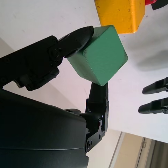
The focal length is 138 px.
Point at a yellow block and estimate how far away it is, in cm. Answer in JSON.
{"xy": [120, 13], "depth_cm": 16.1}
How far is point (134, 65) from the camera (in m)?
0.34
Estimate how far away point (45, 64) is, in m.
0.09
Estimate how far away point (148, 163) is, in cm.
176.3
